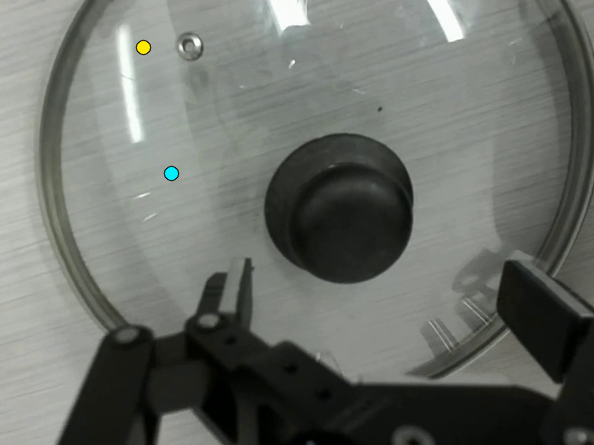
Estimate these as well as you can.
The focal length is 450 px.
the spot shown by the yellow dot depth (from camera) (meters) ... 0.186
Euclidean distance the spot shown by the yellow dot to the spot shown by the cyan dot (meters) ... 0.054
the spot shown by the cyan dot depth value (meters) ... 0.206
